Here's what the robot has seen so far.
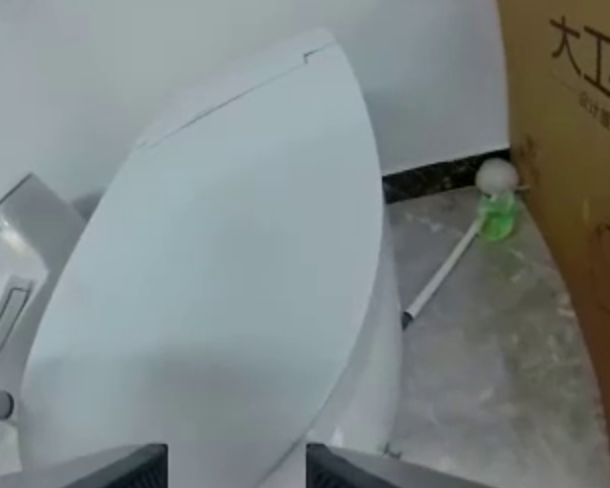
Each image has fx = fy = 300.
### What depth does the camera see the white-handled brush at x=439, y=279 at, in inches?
26.4 in

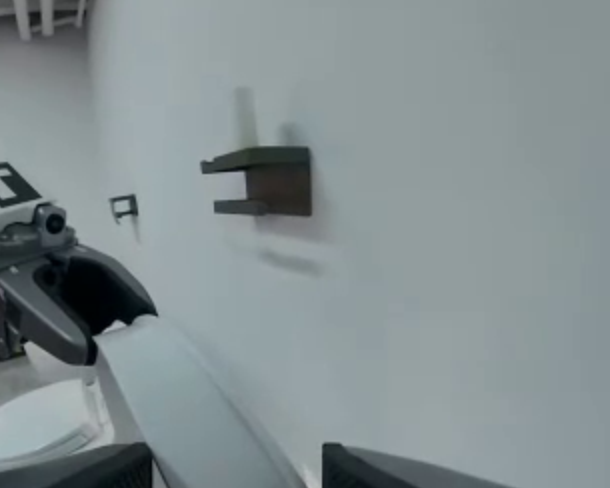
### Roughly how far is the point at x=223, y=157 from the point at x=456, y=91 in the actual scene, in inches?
11.9 in

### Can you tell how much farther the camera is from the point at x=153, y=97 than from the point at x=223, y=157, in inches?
18.2 in

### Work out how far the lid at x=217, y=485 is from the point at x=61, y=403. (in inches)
41.8 in

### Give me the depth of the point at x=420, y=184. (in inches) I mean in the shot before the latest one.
33.8 in

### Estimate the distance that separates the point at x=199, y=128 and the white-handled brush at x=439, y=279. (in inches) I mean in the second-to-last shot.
22.3 in

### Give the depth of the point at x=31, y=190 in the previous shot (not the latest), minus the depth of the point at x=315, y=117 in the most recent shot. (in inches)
8.2 in

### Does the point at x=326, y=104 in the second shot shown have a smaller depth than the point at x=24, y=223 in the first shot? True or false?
true

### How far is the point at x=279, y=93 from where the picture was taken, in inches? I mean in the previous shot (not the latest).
14.4 in

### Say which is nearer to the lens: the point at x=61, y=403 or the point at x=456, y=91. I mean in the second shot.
the point at x=456, y=91

